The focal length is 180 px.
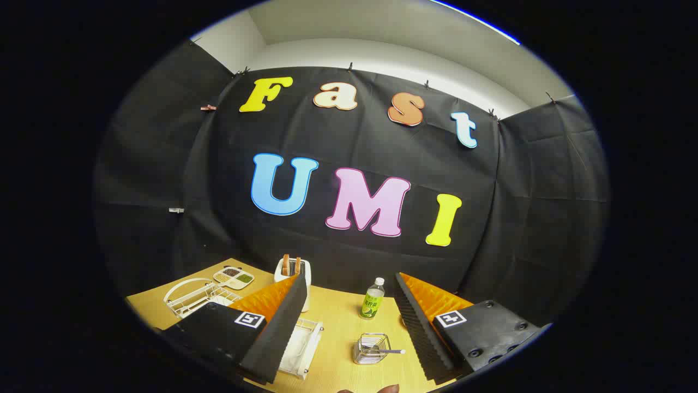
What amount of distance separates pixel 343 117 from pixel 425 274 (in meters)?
1.000

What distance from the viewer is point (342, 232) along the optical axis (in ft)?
2.561

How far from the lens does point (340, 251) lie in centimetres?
78.2

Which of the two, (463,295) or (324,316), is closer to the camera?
(324,316)

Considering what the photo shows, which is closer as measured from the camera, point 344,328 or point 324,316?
point 344,328

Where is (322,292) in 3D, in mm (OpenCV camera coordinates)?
(-136, 434, 668)

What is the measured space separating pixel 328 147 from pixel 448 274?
993 millimetres

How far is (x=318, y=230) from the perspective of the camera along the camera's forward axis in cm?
77.4

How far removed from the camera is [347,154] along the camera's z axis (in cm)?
77.5

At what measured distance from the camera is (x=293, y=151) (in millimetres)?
758

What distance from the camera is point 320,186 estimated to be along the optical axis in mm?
770

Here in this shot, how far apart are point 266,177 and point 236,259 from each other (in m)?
0.537

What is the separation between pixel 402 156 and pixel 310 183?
448 millimetres

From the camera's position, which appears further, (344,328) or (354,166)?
(354,166)

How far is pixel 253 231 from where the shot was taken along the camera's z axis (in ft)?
2.502

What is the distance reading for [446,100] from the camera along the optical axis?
80.4cm

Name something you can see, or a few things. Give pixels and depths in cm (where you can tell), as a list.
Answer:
- divided snack dish (234,278): 55.0 cm
- small metal wire basket (372,349)
- white dish rack (302,343)
- white toaster (294,272)
- white wire holder (197,298)
- green-labelled bottle (373,299): 49.7 cm

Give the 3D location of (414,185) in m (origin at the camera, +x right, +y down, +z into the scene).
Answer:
(0.284, -0.095, 0.799)
